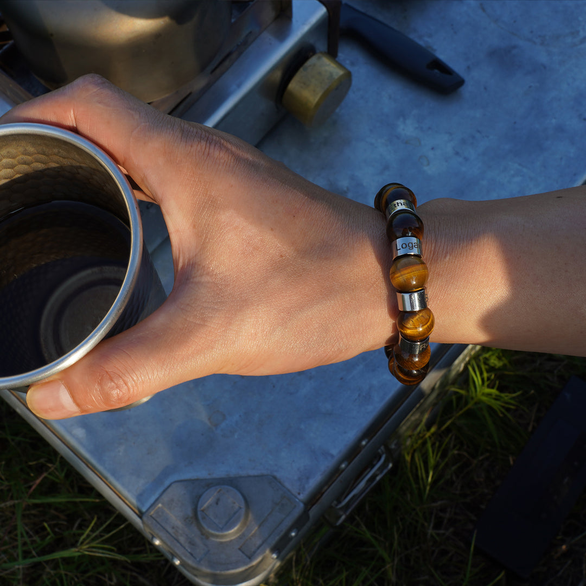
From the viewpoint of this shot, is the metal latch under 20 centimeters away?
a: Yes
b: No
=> b
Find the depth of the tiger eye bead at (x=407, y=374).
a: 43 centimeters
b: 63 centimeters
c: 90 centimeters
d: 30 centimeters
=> d
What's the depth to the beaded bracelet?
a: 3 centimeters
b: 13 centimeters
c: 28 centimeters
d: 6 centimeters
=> c
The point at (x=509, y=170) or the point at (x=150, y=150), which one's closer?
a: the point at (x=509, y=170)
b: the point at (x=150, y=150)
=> b
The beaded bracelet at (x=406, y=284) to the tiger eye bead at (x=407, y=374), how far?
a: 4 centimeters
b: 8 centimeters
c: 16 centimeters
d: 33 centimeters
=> a
